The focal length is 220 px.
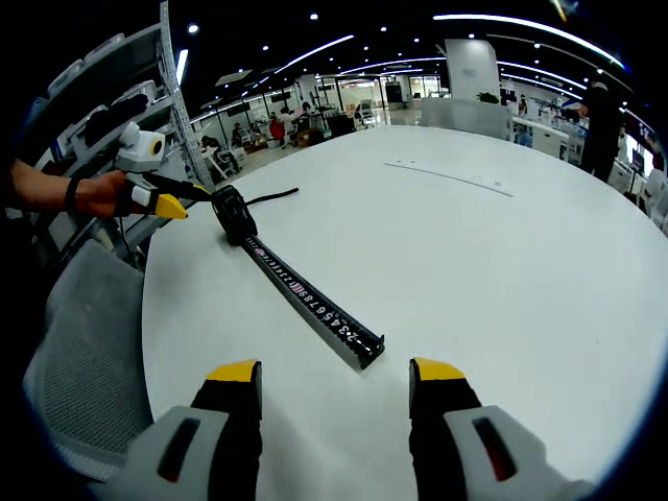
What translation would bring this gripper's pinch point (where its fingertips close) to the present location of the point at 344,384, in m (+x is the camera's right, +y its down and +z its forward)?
(0.001, 0.033, 0.020)

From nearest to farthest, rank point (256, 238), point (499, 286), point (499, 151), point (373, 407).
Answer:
point (373, 407), point (499, 286), point (256, 238), point (499, 151)

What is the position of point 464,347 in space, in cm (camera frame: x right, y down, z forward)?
(10.1, 7.1, 14.5)

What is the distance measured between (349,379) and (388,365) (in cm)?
3.2

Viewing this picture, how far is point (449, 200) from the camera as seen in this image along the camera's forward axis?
0.31 metres

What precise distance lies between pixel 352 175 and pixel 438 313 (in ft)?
1.19

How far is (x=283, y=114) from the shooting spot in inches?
179.17

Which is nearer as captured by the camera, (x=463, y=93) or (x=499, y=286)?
(x=499, y=286)

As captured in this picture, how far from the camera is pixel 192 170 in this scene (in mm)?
1248

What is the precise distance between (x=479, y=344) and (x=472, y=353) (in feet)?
0.03

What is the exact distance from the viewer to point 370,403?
13.1 cm

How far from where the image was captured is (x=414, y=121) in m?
4.06

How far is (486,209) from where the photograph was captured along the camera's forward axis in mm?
278

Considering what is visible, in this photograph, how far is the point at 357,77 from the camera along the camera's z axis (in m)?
4.73

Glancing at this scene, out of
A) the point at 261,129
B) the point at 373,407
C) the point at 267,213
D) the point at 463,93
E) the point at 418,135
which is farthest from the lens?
the point at 261,129

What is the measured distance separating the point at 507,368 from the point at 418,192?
30.3cm

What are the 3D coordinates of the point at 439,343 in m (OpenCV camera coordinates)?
(0.081, 0.069, 0.153)

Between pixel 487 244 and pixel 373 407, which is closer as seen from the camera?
pixel 373 407

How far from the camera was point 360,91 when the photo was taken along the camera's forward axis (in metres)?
4.83

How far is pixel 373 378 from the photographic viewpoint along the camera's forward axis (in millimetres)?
145

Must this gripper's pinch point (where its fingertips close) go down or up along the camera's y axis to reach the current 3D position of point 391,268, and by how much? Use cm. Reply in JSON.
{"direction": "up", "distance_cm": 5.0}

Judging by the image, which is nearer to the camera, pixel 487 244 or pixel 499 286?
pixel 499 286

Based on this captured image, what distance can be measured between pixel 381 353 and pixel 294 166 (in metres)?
0.59

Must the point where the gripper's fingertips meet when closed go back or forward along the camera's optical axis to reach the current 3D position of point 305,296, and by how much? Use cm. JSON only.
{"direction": "forward", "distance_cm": 7.7}

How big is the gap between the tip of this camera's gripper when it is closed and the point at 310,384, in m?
0.05

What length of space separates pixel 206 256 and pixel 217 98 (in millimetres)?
6871

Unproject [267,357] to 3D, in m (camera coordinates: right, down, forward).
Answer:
(-0.061, 0.087, 0.172)
